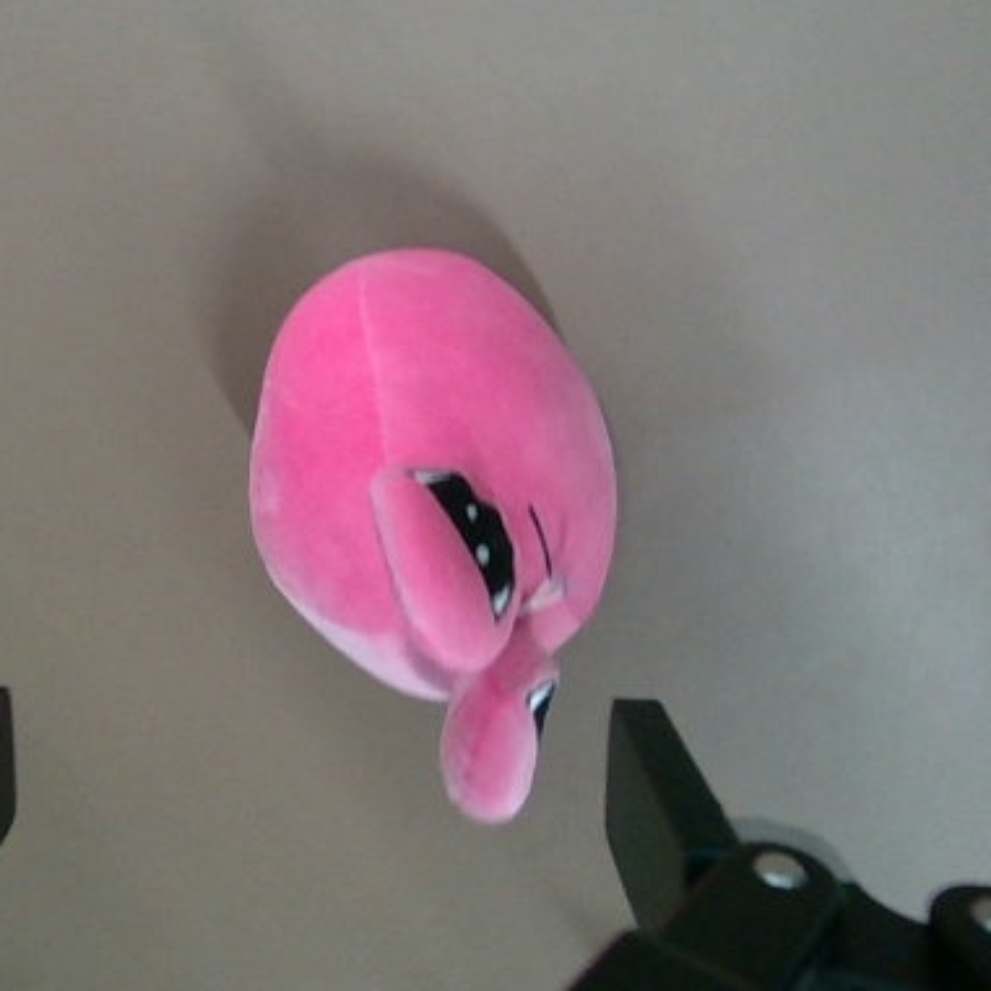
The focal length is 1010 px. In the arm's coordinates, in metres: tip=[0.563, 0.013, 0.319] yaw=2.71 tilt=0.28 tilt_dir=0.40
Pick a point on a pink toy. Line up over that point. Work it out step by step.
Pink toy: at (420, 459)
Where the gripper would land: (452, 386)
Gap right in the picture ≈ -0.008 m
Gap up in the picture ≈ -0.017 m
Picture right, in the arm's axes = (cos(yaw), sin(yaw)) = (cos(2.71), sin(2.71)) = (-0.908, 0.418)
Picture up, in the arm's axes = (-sin(yaw), cos(yaw)) = (-0.418, -0.908)
Move = gap right * picture right + gap up * picture up = -0.008 * (-0.908, 0.418) + (-0.017) * (-0.418, -0.908) = (0.014, 0.012) m
Target = tip + move = (0.563, 0.013) + (0.014, 0.012) = (0.577, 0.025) m
Length of the move = sqrt(0.014^2 + 0.012^2) = 0.018 m
Lined up before moving (within 0.02 m)? 0.018 < 0.02, so yes
